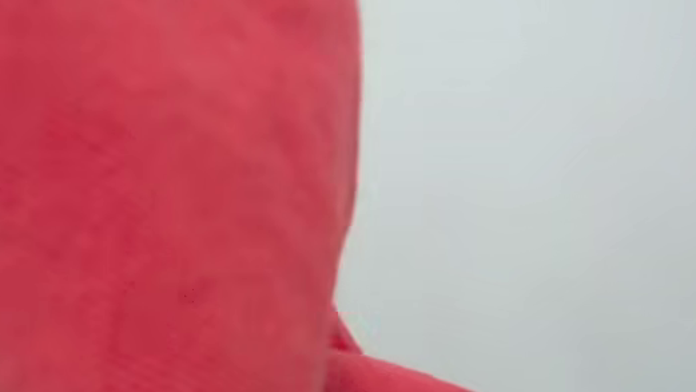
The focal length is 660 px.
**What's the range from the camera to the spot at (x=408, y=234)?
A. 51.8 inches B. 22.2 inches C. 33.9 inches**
B

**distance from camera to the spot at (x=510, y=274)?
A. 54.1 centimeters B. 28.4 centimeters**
A

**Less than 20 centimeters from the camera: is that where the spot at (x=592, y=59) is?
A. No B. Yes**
A

